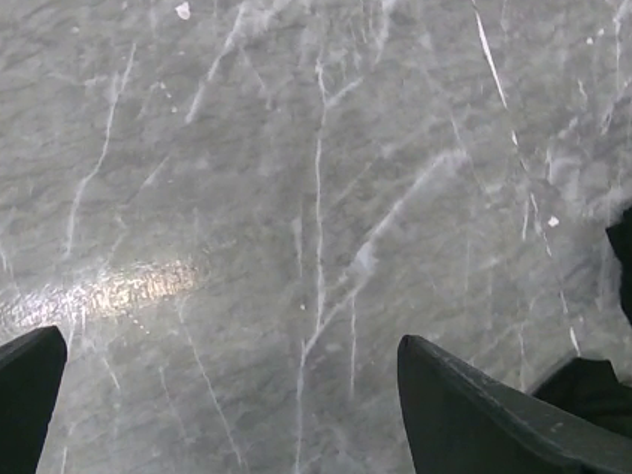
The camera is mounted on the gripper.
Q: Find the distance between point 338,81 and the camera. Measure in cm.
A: 36.2 cm.
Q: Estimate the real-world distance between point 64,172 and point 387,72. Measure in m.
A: 0.201 m.
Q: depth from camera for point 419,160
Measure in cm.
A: 36.4 cm.
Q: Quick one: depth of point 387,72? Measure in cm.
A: 36.9 cm.
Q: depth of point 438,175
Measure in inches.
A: 14.4 in.
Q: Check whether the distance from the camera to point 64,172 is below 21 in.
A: Yes.
